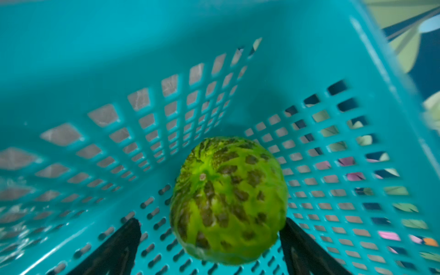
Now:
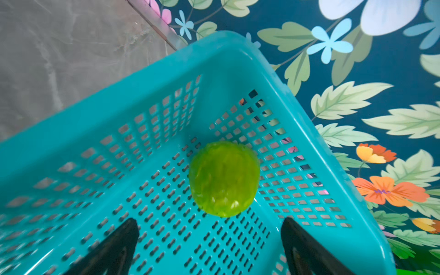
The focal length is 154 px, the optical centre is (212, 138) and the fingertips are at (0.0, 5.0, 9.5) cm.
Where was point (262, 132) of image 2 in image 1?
[337, 152]
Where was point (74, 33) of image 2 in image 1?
out of view
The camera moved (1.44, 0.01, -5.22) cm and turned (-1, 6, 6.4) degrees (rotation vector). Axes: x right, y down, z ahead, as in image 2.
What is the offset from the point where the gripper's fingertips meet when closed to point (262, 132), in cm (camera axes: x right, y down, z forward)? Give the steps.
In image 1: (337, 152)
Lens distortion: small
With the camera's turn undone = (337, 152) rotated by (1, -6, -6.4) degrees = (313, 136)
Disparity in x = 313 - 262 = 51 px
Pixels from centre = 313 - 212 = 101 px
Depth = (focal length × move right - pixels from centre × move ahead) / disparity = (154 × 1.44 - 101 × (-5.22)) / 51 = (221.76 - (-527.22)) / 51 = 748.98 / 51 = 14.7 cm
Right of the camera = (x - centre x) × depth / focal length = (262 - 212) × 14.7 / 154 = 4.8 cm
Down from the camera = (y - centre y) × depth / focal length = (132 - 138) × 14.7 / 154 = -0.6 cm
From the fingertips = (right, down, depth) - fingertips = (4.8, -0.6, 14.7) - (0.0, 5.0, 9.5) = (4.8, -5.6, 5.2) cm
Would the fingertips close on that exact spot? no
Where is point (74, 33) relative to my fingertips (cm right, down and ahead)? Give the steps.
In image 1: out of view, so can't triangulate
Estimated depth ≈ 17.0 cm
Right of the camera ≈ -15.3 cm
Down from the camera ≈ -10.9 cm
From the fingertips = (right, down, depth) - fingertips = (-15.3, -10.9, 17.0) - (0.0, 5.0, 9.5) = (-15.3, -15.9, 7.5) cm
Would the fingertips close on that exact spot? no
